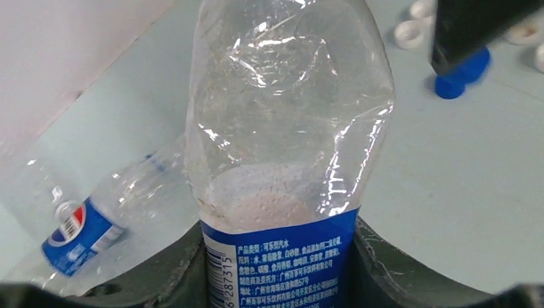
The spot at (311, 189) vs the spot at (168, 239): is the first one nearer the camera?
A. No
B. Yes

B

depth from camera for the spot at (355, 255)
A. 10.4 centimetres
B. 16.1 centimetres

A

I need to know which of the spot at (268, 188) and the spot at (432, 99) is farther from the camera.
A. the spot at (432, 99)
B. the spot at (268, 188)

A

Can you estimate how far the spot at (168, 239) is from the spot at (355, 255)?
A. 111.4 centimetres
B. 63.0 centimetres
C. 35.6 centimetres
D. 196.9 centimetres

C

Depth comparison between the spot at (333, 172) and the spot at (510, 303): which is farther?
A. the spot at (510, 303)
B. the spot at (333, 172)

B

how far apart the spot at (268, 188) and the spot at (432, 99)
A. 34.2 centimetres
B. 73.5 centimetres

A

